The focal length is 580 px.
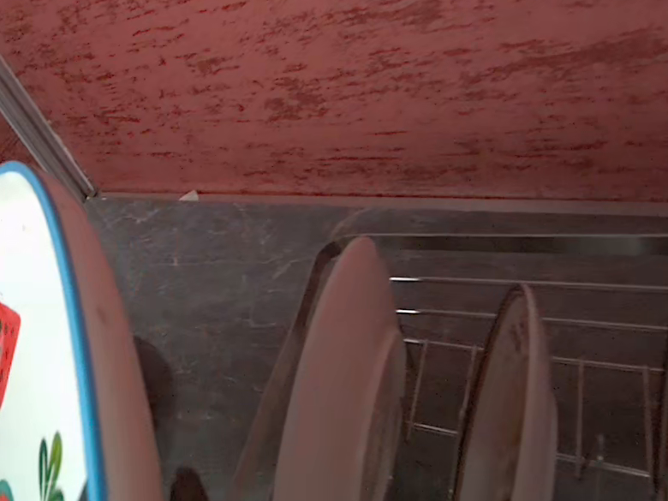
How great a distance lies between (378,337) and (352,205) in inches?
12.98

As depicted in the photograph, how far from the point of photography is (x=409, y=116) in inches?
22.17

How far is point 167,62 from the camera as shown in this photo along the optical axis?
597 mm

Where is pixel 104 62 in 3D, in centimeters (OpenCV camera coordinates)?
(-26.5, -20.9, 63.0)

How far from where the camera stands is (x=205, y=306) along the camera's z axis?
607mm

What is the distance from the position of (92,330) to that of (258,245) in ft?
1.849

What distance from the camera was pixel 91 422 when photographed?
0.073 meters

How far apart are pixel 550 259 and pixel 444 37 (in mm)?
180

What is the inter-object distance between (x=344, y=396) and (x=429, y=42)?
0.312m

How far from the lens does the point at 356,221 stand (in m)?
0.620

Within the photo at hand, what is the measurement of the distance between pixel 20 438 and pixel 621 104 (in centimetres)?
47.6

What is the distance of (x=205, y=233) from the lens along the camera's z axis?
0.683 m

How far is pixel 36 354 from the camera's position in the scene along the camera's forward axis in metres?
0.137

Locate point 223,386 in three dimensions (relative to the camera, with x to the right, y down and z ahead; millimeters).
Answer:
(-102, 115, 535)

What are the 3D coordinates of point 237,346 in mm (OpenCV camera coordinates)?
(-93, 84, 560)

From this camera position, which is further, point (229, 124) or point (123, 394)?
point (229, 124)

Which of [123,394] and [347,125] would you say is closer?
[123,394]

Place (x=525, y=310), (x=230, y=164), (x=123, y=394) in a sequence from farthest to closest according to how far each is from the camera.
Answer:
(x=230, y=164), (x=525, y=310), (x=123, y=394)

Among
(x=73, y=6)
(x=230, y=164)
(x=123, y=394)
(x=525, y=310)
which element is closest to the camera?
(x=123, y=394)

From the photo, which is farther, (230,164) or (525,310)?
(230,164)

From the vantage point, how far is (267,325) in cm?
56.7

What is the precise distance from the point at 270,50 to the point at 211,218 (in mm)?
223

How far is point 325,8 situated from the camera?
0.496m
